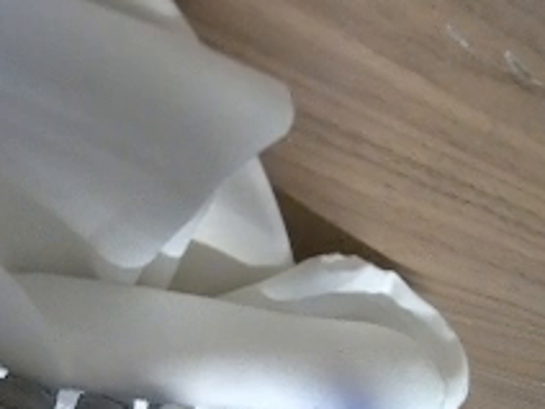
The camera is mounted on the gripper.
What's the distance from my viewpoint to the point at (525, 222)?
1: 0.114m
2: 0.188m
2
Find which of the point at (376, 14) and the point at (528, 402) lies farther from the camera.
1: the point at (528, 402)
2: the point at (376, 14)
1
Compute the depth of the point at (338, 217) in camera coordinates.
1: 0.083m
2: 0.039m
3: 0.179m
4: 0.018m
3
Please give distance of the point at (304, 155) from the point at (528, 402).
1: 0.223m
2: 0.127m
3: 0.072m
1
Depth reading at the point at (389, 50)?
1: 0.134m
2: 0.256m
1
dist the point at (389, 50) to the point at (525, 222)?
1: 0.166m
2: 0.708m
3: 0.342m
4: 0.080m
4
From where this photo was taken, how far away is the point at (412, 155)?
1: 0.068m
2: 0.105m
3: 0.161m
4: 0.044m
3
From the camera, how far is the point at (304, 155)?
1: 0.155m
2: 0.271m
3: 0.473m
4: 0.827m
1
